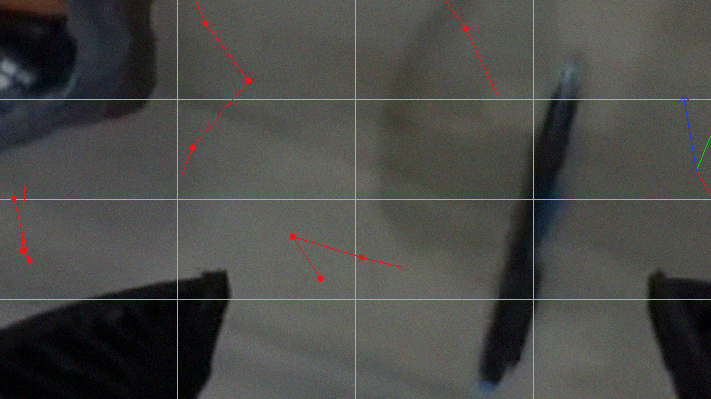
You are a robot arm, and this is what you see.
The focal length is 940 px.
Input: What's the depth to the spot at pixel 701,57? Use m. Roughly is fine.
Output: 0.35
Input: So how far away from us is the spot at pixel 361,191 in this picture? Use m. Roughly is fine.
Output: 0.39
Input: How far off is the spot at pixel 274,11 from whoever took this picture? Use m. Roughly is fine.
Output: 0.38
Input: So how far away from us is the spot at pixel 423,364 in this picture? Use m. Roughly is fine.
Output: 0.40
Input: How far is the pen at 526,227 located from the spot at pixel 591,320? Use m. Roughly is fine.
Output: 0.05
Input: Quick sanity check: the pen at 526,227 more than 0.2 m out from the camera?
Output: Yes
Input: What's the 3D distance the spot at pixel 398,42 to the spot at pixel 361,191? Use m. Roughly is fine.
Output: 0.06
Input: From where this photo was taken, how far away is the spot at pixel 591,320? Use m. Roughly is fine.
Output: 0.39
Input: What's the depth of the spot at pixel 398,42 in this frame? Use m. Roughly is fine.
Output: 0.37
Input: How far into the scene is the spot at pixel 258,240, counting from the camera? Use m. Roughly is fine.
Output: 0.40
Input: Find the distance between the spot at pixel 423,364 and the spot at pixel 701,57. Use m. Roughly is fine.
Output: 0.17
